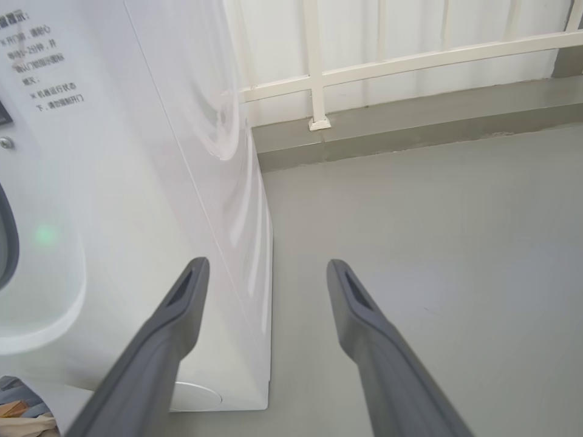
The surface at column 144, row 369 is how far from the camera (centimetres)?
5.9 centimetres
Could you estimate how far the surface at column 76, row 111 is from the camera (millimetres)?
140 millimetres
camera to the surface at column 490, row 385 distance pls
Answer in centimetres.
41.4 centimetres
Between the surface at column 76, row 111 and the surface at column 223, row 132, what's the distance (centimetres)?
20.5 centimetres
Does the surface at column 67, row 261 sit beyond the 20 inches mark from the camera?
no
